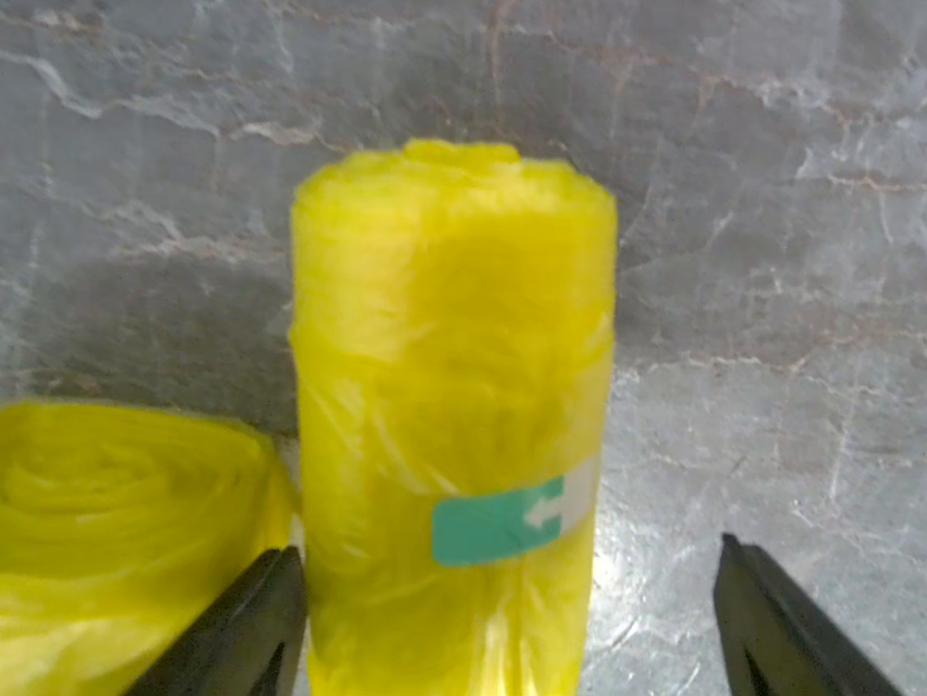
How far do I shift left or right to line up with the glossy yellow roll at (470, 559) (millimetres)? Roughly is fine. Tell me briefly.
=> Looks like 5 mm left.
